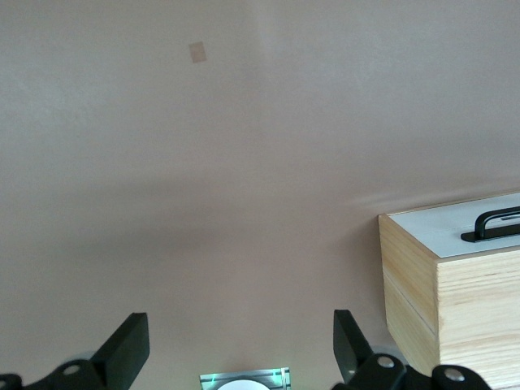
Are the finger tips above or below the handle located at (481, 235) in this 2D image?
below

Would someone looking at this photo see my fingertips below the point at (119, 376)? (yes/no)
no

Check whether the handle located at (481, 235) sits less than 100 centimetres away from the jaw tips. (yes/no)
yes

